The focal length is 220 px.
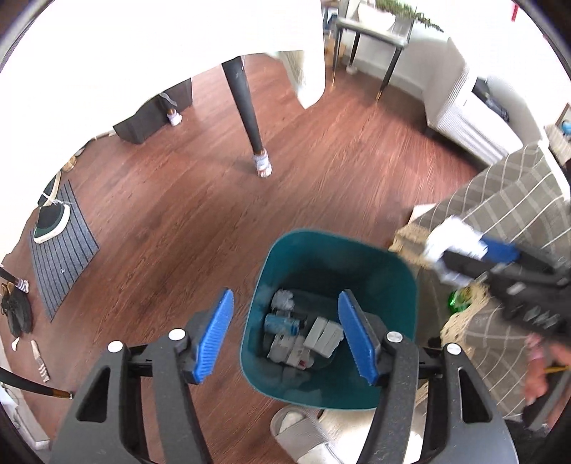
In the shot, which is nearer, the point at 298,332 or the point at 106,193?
the point at 298,332

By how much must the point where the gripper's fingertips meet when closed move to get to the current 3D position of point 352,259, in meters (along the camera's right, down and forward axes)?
(0.109, 0.002, 0.206)

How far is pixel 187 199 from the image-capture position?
25.10 inches

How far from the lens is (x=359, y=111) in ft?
3.071

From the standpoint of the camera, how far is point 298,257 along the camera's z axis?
367 mm

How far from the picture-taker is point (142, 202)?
62.0 cm

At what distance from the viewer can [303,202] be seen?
0.659 metres

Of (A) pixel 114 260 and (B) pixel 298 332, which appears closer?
(B) pixel 298 332

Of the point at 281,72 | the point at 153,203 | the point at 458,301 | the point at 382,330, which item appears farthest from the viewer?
the point at 281,72

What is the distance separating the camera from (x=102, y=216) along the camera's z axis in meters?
0.587

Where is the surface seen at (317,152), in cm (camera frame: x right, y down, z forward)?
(12.5, -31.1, 76.2)

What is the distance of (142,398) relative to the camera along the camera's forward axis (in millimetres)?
368

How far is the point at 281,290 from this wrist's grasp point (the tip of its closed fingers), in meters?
0.386

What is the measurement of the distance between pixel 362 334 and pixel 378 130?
1043 millimetres

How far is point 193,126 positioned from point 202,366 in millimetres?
963

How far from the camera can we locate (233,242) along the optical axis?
58.7cm

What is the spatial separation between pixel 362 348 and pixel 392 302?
290mm

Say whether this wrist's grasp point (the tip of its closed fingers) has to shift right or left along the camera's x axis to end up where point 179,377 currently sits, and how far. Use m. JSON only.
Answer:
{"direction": "left", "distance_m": 0.033}

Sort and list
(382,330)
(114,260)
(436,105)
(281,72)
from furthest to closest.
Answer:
(281,72)
(436,105)
(114,260)
(382,330)

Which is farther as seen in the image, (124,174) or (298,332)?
(124,174)

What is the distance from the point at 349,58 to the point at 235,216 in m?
1.514

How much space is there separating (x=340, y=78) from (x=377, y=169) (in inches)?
33.75

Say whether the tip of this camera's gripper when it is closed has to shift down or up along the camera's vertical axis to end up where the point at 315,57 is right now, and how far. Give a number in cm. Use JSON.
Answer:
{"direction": "up", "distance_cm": 38.4}

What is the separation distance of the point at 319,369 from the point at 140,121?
105.1cm

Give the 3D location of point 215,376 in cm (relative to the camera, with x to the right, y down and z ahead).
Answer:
(-16.5, 33.8, 43.2)

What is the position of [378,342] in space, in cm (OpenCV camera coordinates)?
(3.7, 4.2, 7.3)

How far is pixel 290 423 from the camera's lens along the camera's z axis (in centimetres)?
36.5
